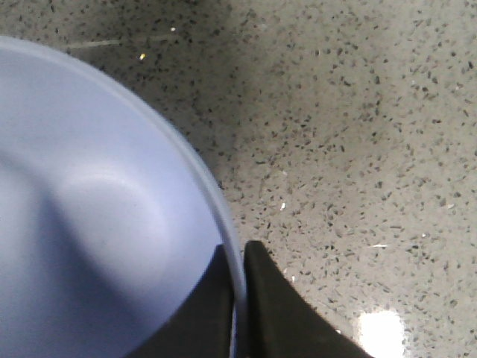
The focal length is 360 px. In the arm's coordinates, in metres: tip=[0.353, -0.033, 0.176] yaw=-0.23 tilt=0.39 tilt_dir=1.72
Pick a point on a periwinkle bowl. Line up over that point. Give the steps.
Periwinkle bowl: at (90, 209)
Spot straight below the gripper: (259, 238)
Offset right in the image ≈ -0.063 m
Offset up in the image ≈ 0.018 m
Image right, in the arm's axes = (cos(yaw), sin(yaw)) = (cos(-0.23), sin(-0.23)) = (0.974, -0.228)
Image up, in the arm's axes = (-sin(yaw), cos(yaw)) = (0.228, 0.974)
Move = offset right * image right + offset up * image up = -0.063 * (0.974, -0.228) + 0.018 * (0.228, 0.974) = (-0.057, 0.032) m
Goal = tip + move = (0.353, -0.033) + (-0.057, 0.032) = (0.296, -0.001) m
Length of the move = sqrt((-0.057)^2 + 0.032^2) = 0.065 m
Lined up already (within 0.02 m)? 0.065 >= 0.02, so no
